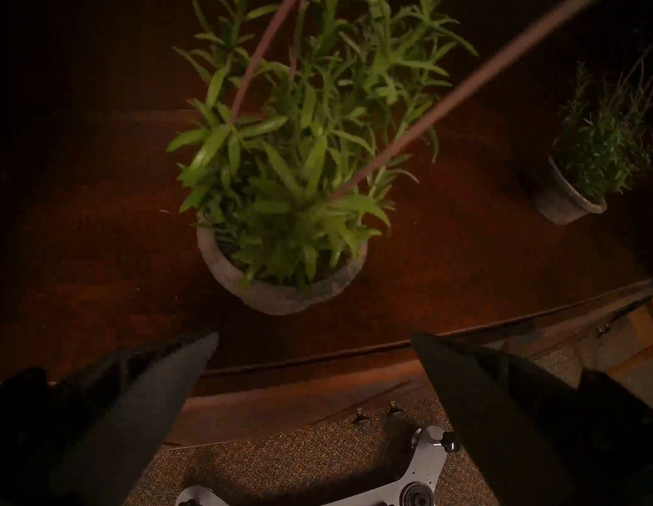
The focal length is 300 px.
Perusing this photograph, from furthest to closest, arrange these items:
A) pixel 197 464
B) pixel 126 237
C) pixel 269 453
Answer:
pixel 269 453 → pixel 197 464 → pixel 126 237

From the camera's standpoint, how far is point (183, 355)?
91 millimetres

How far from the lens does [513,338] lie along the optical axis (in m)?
0.260

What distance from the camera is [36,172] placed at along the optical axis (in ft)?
0.723

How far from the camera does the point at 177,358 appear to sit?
87 millimetres

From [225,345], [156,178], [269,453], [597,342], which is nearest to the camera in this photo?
[225,345]

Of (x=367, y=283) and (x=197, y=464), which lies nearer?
(x=367, y=283)

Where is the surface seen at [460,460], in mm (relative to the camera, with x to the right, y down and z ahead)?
(434, 665, 880)

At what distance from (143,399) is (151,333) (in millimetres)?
127

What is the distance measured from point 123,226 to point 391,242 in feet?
0.738

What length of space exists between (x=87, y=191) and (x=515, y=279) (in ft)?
1.324

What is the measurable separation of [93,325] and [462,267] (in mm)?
300

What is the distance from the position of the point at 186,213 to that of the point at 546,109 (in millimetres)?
537

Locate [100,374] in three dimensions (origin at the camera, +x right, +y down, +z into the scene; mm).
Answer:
(-56, 30, 66)

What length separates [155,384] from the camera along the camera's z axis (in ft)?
0.248

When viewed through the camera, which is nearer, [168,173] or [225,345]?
[225,345]

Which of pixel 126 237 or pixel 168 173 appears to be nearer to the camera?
pixel 126 237

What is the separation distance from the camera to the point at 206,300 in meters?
0.201

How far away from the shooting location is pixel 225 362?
0.596 ft

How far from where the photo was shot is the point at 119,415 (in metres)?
0.061

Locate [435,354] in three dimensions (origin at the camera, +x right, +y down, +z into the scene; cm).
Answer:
(3.6, 3.3, 9.6)

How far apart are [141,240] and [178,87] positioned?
18.2cm

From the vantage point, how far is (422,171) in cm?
35.3
